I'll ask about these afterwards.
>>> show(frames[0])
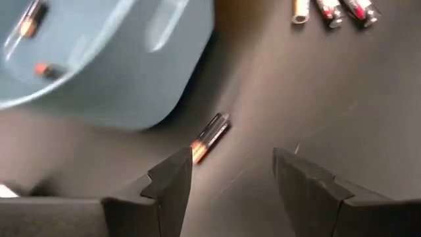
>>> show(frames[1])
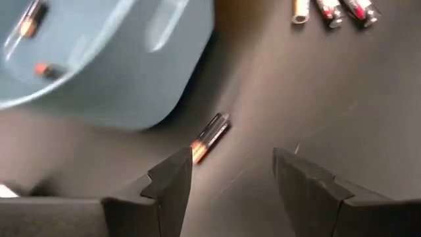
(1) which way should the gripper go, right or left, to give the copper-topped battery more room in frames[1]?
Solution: Right
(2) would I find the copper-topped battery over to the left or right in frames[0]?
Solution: Left
